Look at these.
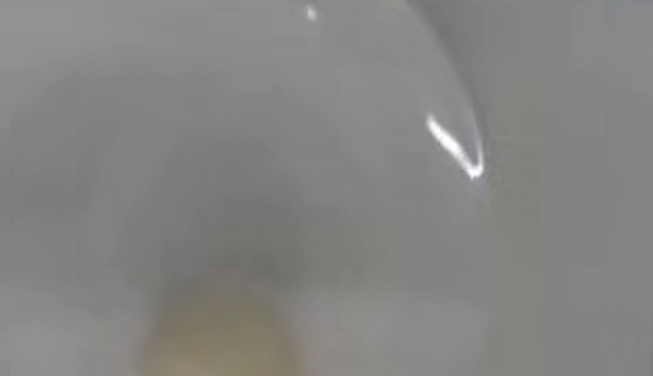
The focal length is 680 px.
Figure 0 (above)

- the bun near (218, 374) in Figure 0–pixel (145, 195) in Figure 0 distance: 9.3 cm
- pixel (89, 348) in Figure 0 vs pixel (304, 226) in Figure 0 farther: pixel (304, 226) in Figure 0
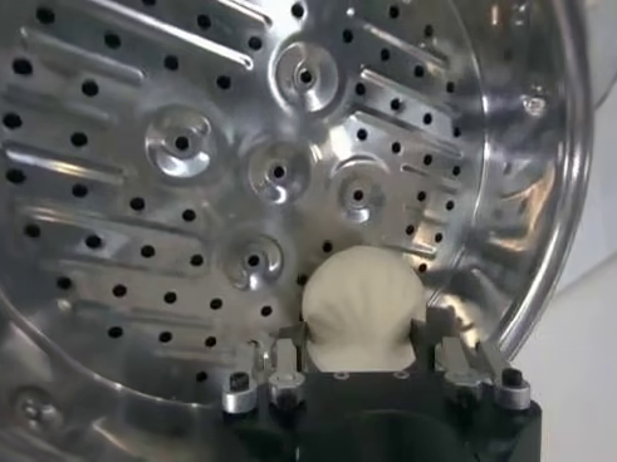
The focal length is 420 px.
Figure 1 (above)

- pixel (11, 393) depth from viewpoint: 18.2 cm
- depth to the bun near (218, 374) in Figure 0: 31.8 cm
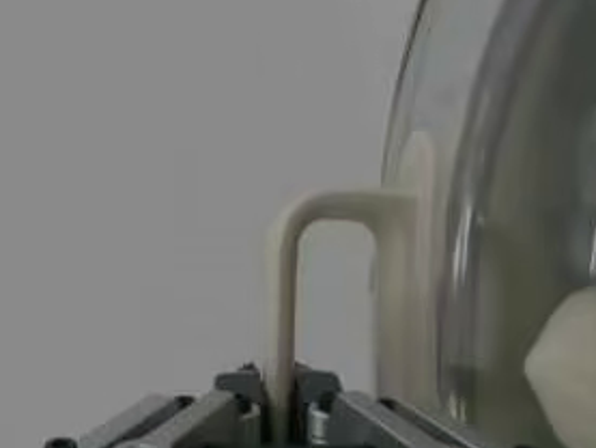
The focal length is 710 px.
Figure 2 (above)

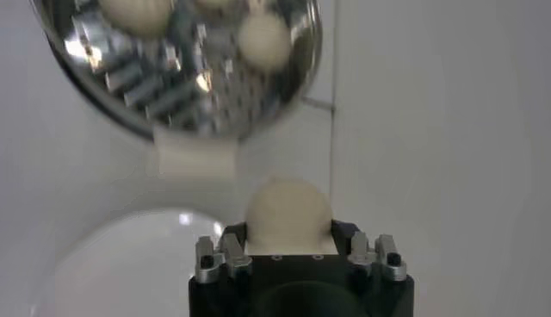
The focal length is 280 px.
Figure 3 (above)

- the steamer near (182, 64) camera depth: 34.5 cm
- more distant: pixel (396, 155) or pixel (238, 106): pixel (396, 155)
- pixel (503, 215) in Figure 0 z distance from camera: 41.3 cm
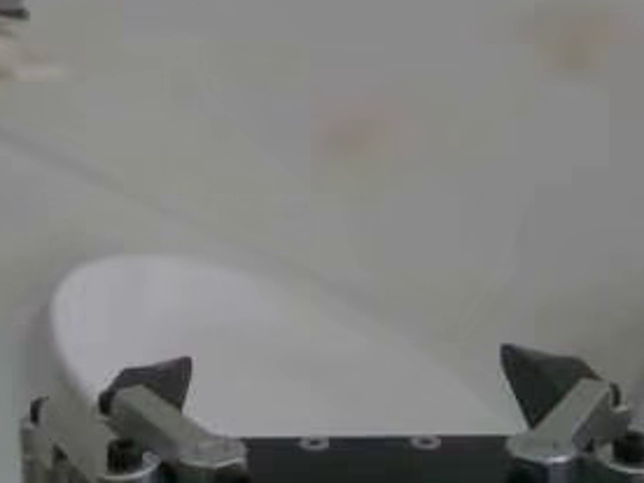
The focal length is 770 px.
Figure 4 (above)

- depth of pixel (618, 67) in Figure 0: 46.1 cm
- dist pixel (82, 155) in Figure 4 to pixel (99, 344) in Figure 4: 38.8 cm
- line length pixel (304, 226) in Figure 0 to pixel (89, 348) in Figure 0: 12.1 cm
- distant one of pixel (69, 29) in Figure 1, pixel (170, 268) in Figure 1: pixel (170, 268) in Figure 1
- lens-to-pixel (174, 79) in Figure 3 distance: 33.9 cm
